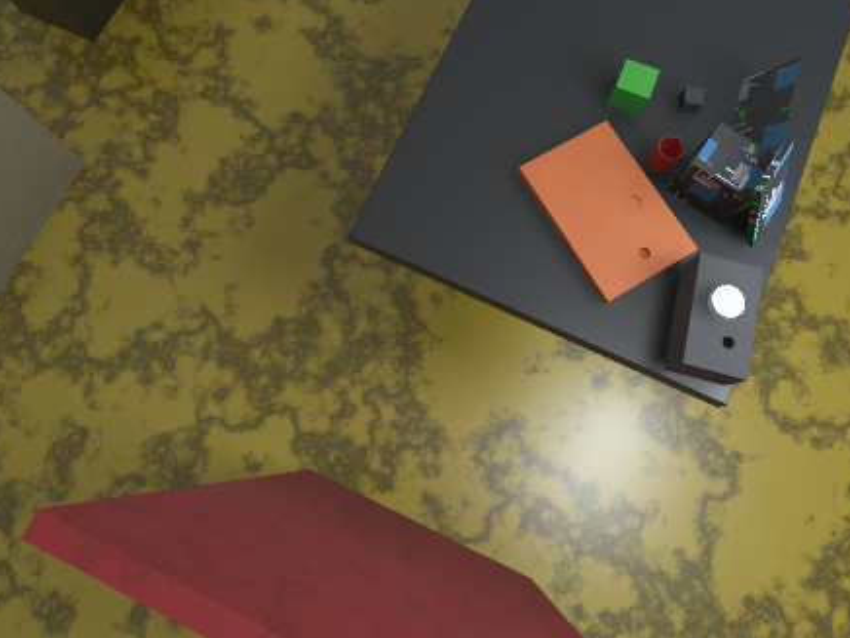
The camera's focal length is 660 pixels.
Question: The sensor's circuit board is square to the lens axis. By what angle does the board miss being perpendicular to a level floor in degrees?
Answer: 79°

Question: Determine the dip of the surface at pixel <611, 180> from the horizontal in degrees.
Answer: 0°

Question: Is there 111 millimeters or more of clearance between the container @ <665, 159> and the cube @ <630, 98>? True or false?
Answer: False

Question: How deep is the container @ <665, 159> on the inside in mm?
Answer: 40 millimeters

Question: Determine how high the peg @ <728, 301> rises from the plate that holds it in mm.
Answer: 14 millimeters

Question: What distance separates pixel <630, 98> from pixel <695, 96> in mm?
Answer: 90 millimeters

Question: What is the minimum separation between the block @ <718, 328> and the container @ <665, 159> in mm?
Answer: 129 millimeters

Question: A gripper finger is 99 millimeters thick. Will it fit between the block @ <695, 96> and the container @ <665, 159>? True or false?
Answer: False

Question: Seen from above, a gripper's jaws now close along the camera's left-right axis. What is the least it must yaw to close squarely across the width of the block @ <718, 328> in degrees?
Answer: 14°

